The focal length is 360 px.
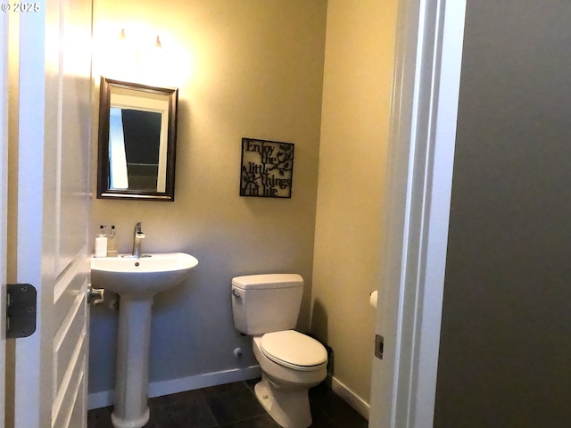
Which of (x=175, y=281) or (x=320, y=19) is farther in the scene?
(x=320, y=19)

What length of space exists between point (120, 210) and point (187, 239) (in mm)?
409

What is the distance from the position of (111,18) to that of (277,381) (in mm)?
2115

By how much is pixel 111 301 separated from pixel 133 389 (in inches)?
18.6

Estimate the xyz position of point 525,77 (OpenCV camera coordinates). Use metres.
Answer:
(0.56, -0.32, 0.85)

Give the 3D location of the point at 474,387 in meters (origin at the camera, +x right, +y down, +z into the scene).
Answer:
(0.44, 0.41, 0.86)

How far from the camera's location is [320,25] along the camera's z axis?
2514 millimetres

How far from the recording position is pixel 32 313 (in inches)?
22.3

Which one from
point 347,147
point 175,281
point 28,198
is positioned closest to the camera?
point 28,198

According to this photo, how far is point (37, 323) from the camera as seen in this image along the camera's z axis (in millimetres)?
576

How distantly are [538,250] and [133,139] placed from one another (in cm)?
192

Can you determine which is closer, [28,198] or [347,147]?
[28,198]

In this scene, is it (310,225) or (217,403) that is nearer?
(217,403)

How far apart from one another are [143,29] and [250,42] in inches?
25.1

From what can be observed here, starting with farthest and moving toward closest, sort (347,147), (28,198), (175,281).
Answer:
(347,147) → (175,281) → (28,198)

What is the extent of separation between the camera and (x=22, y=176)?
544 mm

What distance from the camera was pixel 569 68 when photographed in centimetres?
90

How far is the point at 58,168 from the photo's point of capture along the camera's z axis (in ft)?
2.31

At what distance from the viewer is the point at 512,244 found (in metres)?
0.87

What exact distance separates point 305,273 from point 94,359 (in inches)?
55.0

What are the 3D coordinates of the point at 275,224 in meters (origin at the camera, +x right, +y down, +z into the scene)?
(-0.07, 0.07, 2.47)

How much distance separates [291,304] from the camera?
2314mm

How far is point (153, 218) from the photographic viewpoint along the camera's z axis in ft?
6.90
